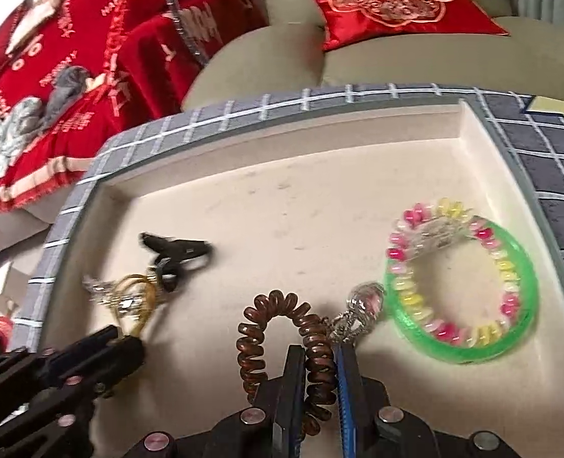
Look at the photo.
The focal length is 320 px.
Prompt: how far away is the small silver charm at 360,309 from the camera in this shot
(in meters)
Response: around 0.130 meters

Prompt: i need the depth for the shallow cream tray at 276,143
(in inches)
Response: around 8.2 inches

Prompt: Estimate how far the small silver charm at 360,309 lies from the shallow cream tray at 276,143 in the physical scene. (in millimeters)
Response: around 128 millimeters

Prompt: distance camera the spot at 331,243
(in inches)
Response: around 6.5 inches

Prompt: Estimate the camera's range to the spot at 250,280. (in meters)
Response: around 0.166 meters

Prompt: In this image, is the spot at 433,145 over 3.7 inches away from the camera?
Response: yes

